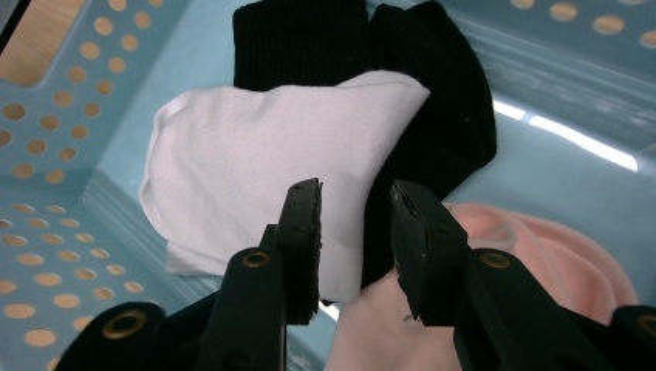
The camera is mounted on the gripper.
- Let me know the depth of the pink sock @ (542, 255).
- 4.6 inches
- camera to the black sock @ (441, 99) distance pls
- 5.0 inches
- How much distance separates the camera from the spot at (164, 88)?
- 8.1 inches
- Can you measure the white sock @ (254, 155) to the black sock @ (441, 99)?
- 3.0 inches
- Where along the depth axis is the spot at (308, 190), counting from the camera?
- 3.6 inches
